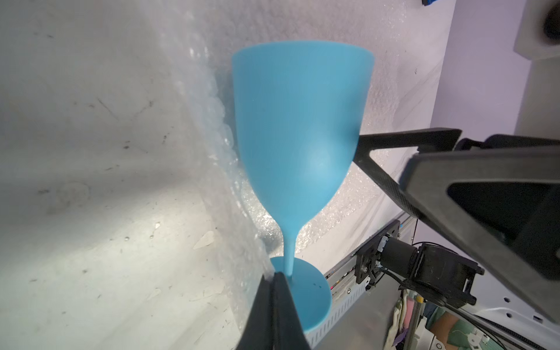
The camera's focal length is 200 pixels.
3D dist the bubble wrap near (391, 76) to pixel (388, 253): 32 cm.
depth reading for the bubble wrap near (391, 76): 31 cm.
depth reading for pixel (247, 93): 9 cm.
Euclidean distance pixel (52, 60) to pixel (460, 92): 75 cm.
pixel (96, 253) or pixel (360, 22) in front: Pixel (96, 253).
